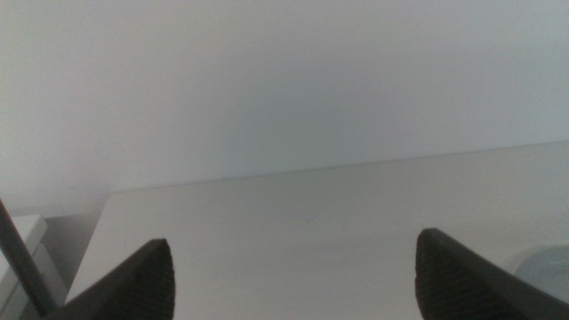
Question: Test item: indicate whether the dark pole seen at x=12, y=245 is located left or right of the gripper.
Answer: left

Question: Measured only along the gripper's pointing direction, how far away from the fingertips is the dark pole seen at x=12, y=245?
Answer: 224mm

